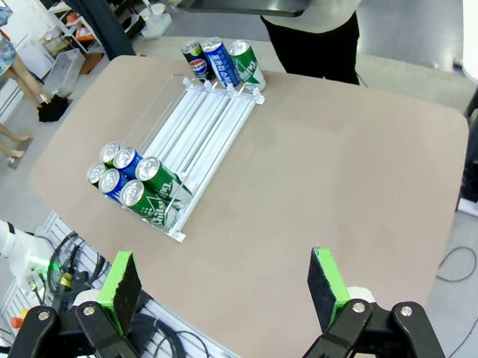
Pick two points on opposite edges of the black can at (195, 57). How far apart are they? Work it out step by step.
Real span ≈ 11.0 cm
Opposite edges: (188, 42), (206, 79)
Apparent span = √((206 - 188)² + (79 - 42)²) = 41 px
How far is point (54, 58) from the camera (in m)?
3.57
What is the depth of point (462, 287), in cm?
103.3
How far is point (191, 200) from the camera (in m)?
0.66
